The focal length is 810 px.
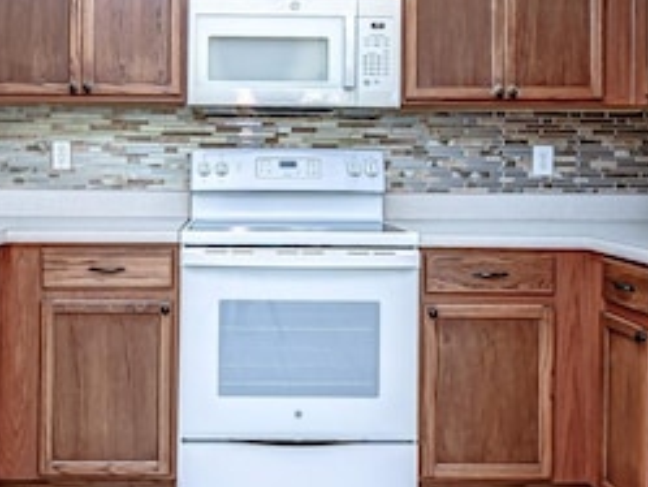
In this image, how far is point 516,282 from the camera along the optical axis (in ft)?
8.66

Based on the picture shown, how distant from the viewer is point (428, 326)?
2618mm

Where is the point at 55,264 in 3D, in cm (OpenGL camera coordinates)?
(-84, -6, -249)

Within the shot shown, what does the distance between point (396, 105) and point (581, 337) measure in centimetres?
94

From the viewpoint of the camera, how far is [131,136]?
117 inches

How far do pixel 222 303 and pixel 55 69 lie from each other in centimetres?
100

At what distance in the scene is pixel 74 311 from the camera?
2506 mm

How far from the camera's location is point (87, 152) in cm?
295

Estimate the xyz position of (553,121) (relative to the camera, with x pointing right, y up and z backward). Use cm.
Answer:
(86, 47, -311)

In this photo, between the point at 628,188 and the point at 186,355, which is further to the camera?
the point at 628,188

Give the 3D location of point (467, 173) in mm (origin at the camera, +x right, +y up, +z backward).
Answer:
(533, 278, -3119)

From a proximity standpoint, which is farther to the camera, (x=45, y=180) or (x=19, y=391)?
(x=45, y=180)

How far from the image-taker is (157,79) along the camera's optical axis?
270cm

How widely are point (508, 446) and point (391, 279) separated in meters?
0.65

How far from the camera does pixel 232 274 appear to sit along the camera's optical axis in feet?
8.14

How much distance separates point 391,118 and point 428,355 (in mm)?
918

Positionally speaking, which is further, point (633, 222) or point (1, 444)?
point (633, 222)

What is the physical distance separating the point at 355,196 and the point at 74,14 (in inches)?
46.9

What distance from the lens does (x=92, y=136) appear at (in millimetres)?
2946

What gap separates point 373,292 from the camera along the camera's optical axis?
254 centimetres

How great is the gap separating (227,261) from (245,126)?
73cm
